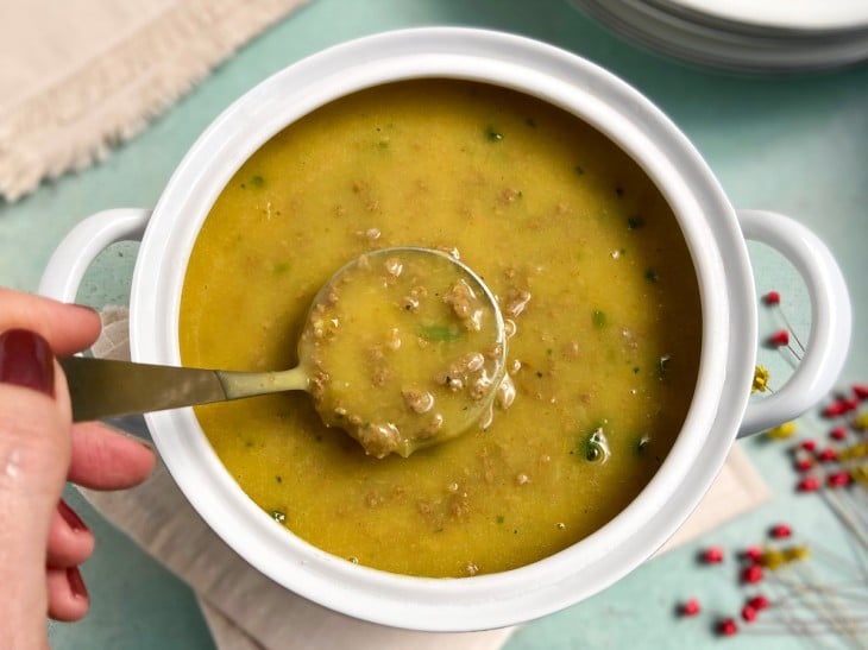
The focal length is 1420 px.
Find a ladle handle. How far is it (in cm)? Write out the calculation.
Location: (159, 385)
Endpoints: (69, 387), (307, 383)
Size in the image = √((307 − 69)² + (387 − 383)²) = 238 px
True size ≈ 6.9 cm
Depth = focal length × true size ÷ size in the image = 1420 × 6.9 ÷ 238 = 41.2 cm
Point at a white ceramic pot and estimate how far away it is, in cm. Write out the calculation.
Location: (706, 254)
Endpoints: (46, 284), (843, 355)
Size in the image = √((843 − 46)² + (355 − 284)²) = 800 px
True size ≈ 24.9 cm
Depth = focal length × true size ÷ size in the image = 1420 × 24.9 ÷ 800 = 44.2 cm
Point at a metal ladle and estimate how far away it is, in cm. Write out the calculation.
Location: (352, 358)
Endpoints: (74, 397), (505, 336)
Size in the image = √((505 − 74)² + (397 − 336)²) = 435 px
True size ≈ 13.6 cm
Depth = focal length × true size ÷ size in the image = 1420 × 13.6 ÷ 435 = 44.4 cm
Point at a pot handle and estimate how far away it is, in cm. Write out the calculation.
Location: (823, 320)
Endpoints: (802, 225), (802, 412)
Size in the image = 412 − 225 = 187 px
True size ≈ 5.9 cm
Depth = focal length × true size ÷ size in the image = 1420 × 5.9 ÷ 187 = 44.8 cm
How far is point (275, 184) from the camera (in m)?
0.459
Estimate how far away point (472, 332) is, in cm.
44.6
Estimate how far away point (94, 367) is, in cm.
40.5
